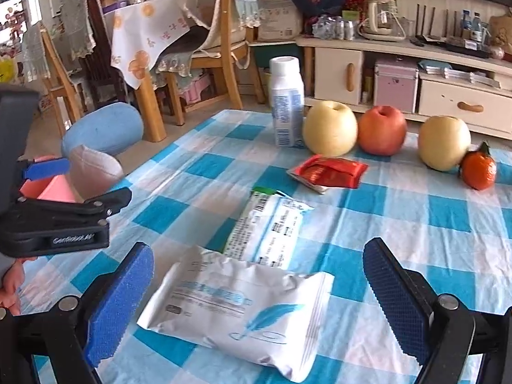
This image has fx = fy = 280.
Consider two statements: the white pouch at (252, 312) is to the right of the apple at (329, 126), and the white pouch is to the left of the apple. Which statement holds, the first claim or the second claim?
the second claim
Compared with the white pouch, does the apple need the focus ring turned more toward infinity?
yes
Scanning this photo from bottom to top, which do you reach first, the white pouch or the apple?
the white pouch
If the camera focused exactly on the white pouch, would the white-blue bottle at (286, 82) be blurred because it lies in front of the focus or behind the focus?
behind the focus
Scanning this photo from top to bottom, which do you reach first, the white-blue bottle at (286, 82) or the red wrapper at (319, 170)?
the white-blue bottle
